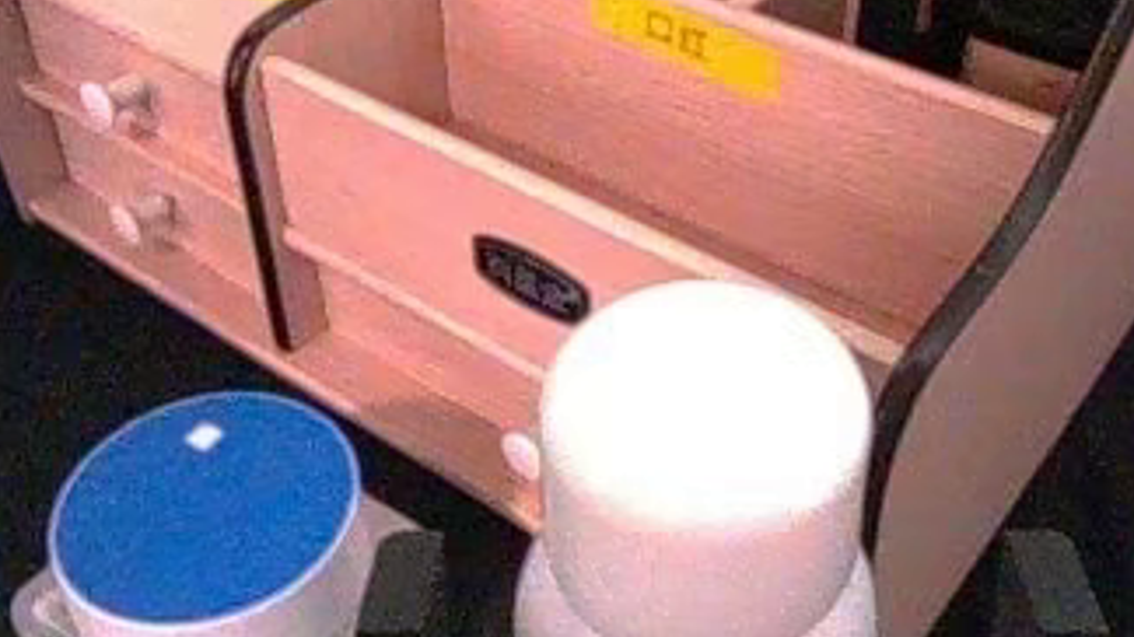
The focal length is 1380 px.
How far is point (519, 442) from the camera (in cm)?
29.5
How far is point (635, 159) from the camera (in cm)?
32.5
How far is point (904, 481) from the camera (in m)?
0.228
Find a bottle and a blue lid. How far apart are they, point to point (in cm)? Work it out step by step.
Bottle: pixel (694, 614), depth ≈ 14.0 cm
Blue lid: pixel (204, 505), depth ≈ 24.4 cm
Difference in the image plane ≈ 8.6 cm
Depth difference = 24.4 - 14.0 = 10.4 cm
Straight-line distance = √(difference in the image plane² + depth difference²) = √(8.6² + 10.4²) = 13.5 cm
